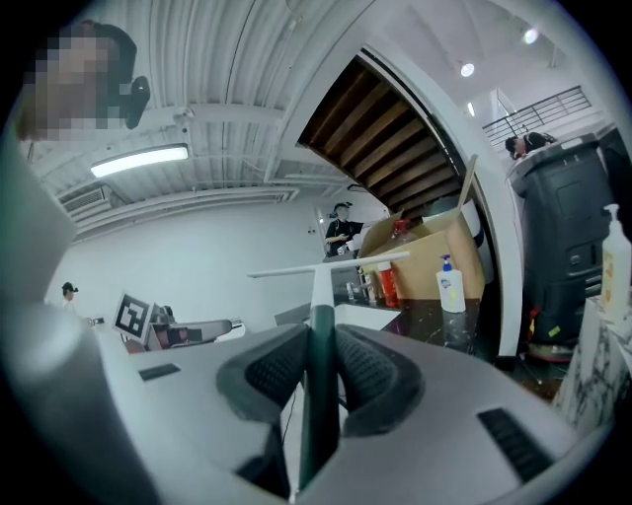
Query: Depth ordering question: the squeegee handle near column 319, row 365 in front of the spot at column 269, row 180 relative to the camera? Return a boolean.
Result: True
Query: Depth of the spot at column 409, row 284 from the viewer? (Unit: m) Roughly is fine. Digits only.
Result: 0.6
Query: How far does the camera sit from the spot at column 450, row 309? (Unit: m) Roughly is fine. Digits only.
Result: 0.4
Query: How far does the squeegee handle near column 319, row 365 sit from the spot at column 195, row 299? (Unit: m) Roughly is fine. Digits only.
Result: 2.8
